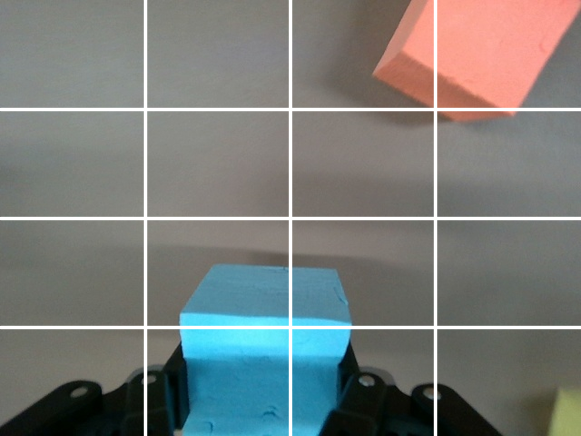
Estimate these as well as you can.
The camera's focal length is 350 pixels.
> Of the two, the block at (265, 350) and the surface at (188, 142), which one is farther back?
the surface at (188, 142)
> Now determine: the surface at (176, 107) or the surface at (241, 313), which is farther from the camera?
the surface at (176, 107)
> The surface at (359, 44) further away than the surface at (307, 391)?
yes
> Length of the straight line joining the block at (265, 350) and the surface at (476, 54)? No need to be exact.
16 cm
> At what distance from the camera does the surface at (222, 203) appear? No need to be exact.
23 cm
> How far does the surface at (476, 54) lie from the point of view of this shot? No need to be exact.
16 cm
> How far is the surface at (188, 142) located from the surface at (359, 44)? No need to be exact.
12 cm
